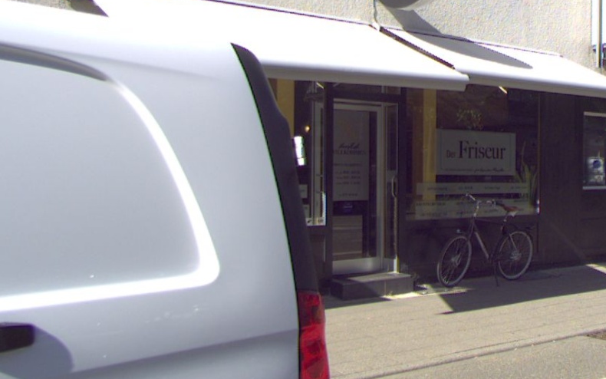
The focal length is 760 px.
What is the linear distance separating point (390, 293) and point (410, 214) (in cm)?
110

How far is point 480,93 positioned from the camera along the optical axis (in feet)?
38.7

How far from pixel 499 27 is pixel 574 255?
3636 mm

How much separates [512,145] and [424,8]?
2.31 meters

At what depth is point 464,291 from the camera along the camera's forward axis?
9285 millimetres

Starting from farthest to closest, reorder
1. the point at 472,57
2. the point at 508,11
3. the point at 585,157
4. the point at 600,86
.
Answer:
the point at 585,157 > the point at 508,11 > the point at 600,86 > the point at 472,57

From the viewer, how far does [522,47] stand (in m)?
10.3

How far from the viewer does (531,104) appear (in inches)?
438

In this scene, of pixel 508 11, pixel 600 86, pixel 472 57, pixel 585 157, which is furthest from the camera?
pixel 585 157

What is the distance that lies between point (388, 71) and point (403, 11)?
2721 mm

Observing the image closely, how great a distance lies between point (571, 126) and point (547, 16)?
65.9 inches

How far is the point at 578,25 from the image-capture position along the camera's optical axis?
11.3 m

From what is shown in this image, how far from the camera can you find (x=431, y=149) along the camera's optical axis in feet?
32.5

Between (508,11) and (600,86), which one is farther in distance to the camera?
(508,11)

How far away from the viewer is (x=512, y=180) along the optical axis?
10.6 metres

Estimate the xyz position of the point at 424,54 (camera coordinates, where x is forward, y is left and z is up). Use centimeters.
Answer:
(799, -133, 138)

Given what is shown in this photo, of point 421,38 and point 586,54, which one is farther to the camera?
point 586,54

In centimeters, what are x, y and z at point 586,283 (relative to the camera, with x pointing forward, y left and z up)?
(978, -383, -122)

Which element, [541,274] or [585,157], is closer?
[541,274]

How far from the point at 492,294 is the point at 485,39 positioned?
3310 mm

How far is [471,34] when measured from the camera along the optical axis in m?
9.97

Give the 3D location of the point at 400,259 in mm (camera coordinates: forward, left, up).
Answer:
(9594, -1289, -861)

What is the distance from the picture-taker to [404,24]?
30.7 ft
